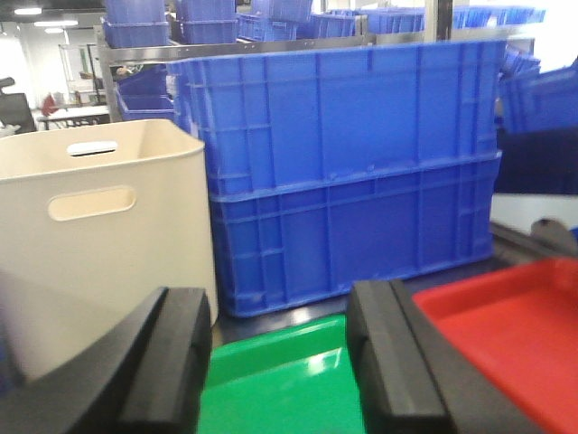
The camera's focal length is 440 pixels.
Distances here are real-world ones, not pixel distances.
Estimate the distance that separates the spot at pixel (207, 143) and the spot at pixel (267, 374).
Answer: It comes to 0.263 metres.
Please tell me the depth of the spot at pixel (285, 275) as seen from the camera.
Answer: 0.569 metres from the camera.
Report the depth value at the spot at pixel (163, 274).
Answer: I'd say 0.485 metres.
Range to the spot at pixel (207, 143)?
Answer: 0.520 metres, roughly.
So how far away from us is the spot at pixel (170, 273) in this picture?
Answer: The depth is 0.488 metres.
